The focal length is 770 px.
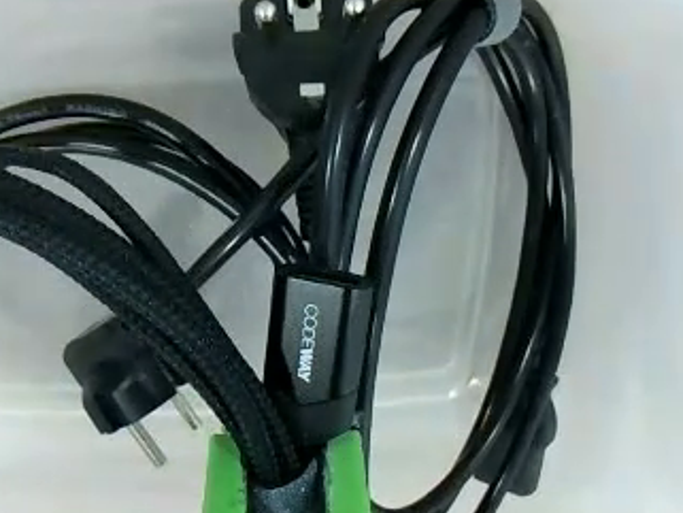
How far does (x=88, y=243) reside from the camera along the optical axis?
0.124 metres

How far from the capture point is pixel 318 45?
0.579 feet

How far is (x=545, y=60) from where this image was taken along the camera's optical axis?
20.3 cm

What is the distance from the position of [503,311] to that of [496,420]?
4.9 cm

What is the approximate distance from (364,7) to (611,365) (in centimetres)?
18.6

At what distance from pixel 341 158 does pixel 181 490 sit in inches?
7.08

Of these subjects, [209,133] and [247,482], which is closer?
[247,482]

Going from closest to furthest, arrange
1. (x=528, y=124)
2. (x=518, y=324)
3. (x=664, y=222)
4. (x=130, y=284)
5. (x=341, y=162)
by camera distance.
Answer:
1. (x=130, y=284)
2. (x=341, y=162)
3. (x=528, y=124)
4. (x=518, y=324)
5. (x=664, y=222)

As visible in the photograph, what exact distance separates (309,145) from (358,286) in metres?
0.051

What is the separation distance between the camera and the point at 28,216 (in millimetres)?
121

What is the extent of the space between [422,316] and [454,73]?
0.115m

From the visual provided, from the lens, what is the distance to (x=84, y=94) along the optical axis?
20.1cm

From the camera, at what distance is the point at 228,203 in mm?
208

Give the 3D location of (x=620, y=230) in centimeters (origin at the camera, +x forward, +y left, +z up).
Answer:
(26.7, -10.1, 1.0)

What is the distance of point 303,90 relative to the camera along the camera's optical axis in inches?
6.99

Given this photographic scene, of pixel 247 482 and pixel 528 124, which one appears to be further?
pixel 528 124

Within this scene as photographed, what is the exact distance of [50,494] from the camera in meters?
0.283

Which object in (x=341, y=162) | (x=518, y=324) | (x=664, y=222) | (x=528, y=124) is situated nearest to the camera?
(x=341, y=162)

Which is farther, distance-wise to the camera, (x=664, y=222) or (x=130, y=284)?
(x=664, y=222)

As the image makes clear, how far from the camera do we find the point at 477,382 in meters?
0.282

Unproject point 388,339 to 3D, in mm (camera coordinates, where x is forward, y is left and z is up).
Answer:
(273, -17, -29)

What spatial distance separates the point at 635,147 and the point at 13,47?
204 millimetres

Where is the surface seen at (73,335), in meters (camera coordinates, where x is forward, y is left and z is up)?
(0.253, 0.092, -0.027)
